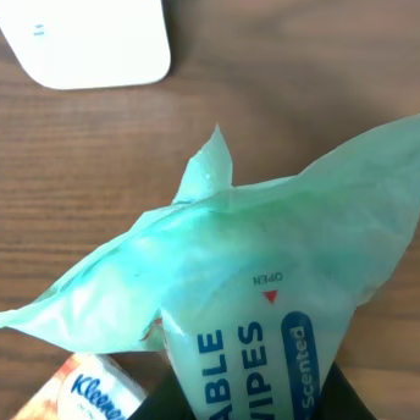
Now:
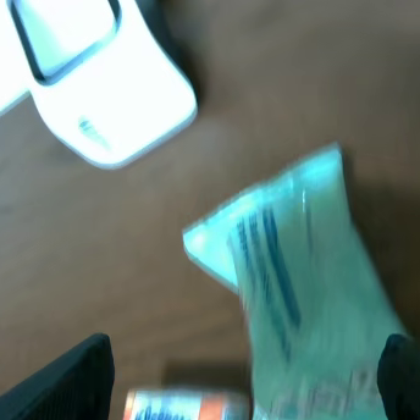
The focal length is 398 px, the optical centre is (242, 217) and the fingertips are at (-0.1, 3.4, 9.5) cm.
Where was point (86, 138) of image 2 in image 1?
[36, 48]
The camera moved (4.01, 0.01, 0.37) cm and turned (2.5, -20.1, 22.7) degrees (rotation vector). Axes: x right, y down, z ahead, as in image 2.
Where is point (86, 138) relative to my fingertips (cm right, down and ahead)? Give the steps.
Same point in image 1: (36, 48)
Lens distortion: small
Corrected for the turn = (36, 48) rotated by (-2.5, 20.1, -22.7) degrees = (152, 142)
Parallax in x = 152 - 86 = 66 px
Pixels from centre = 152 - 242 = -90 px
Depth = (focal length * move right - pixels from centre * move ahead) / parallax = (398 * 4.01 - (-90) * 0.37) / 66 = (1595.98 - (-33.3)) / 66 = 1629.28 / 66 = 24.7 cm
Right of the camera = (x - centre x) * depth / focal length = (86 - 242) * 24.7 / 398 = -9.7 cm
Down from the camera = (y - centre y) * depth / focal length = (138 - 217) * 24.7 / 398 = -4.9 cm
Offset = (right, down, depth) - fingertips = (-9.7, -4.9, 24.7) - (-0.1, 3.4, 9.5) = (-9.6, -8.3, 15.2) cm
Between the fingers? no
